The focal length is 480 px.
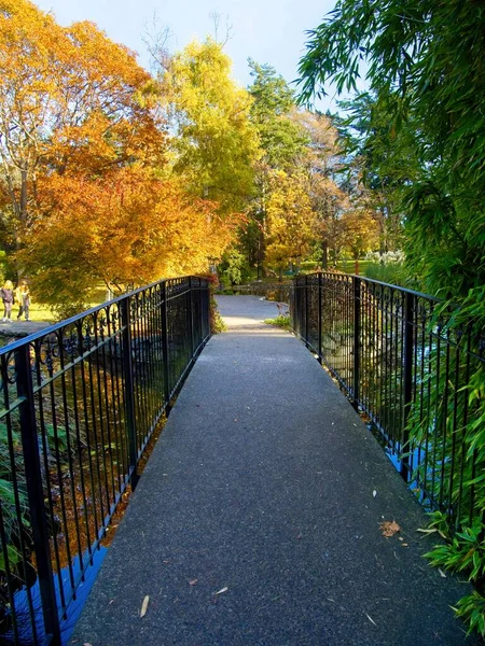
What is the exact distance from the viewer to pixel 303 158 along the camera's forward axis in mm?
25594

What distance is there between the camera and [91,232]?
9312 millimetres

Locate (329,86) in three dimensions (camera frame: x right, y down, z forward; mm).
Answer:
(523, -1425, 2902)

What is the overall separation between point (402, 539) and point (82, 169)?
13089 mm

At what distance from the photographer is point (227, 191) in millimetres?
21859

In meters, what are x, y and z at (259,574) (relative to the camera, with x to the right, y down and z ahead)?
(0.07, 1.09, 2.09)

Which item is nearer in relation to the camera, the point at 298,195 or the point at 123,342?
the point at 123,342

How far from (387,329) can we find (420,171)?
1197 mm

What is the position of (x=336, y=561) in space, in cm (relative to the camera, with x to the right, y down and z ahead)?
(42, 107, 216)

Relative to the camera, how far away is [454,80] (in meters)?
1.81

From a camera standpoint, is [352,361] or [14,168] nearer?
[352,361]

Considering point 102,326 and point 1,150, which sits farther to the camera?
point 1,150

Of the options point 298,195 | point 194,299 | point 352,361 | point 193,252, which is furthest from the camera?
point 298,195

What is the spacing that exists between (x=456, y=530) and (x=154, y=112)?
51.2 feet

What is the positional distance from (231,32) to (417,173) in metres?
20.3

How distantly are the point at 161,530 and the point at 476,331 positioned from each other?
1759 millimetres

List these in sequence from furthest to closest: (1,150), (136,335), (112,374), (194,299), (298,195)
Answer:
(298,195)
(1,150)
(194,299)
(136,335)
(112,374)

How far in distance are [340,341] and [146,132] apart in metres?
10.8

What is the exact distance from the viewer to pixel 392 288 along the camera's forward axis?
119 inches

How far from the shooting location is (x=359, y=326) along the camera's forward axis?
164 inches

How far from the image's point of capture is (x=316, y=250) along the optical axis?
86.6 ft

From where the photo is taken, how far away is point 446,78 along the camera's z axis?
196 cm

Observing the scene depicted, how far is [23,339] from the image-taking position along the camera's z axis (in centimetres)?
148
